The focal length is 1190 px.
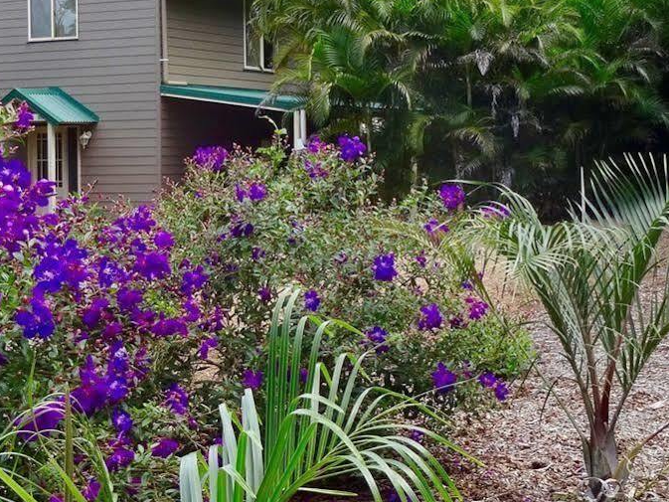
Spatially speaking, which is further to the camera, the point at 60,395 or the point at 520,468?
the point at 520,468

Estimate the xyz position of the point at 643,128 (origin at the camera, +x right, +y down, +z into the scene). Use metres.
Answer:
(4.02, -1.59, 15.09)

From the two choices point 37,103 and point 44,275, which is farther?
point 37,103

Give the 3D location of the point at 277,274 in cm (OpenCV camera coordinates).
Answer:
(-20, 8, 445)

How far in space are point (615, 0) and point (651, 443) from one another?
11.2m

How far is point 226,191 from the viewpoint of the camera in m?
4.66

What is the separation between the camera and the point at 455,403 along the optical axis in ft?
15.4

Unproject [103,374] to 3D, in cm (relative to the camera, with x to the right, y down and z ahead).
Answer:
(-57, 31, 316)

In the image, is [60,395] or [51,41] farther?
[51,41]

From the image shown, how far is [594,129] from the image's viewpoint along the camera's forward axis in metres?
15.0

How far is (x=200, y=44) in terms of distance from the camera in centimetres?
1811

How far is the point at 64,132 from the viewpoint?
18.4 m

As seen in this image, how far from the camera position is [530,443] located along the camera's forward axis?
198 inches

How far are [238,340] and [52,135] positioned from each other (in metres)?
14.3

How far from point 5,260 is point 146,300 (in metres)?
0.57

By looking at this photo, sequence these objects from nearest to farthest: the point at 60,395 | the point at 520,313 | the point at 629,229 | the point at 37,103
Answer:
1. the point at 60,395
2. the point at 629,229
3. the point at 520,313
4. the point at 37,103

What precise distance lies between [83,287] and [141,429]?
0.41 meters

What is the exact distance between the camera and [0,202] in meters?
3.16

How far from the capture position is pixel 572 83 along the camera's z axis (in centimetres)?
1413

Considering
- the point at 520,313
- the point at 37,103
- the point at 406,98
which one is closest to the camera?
the point at 520,313

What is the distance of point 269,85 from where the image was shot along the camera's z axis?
1897cm

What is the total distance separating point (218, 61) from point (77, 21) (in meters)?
2.10

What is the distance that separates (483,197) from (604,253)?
1033 cm
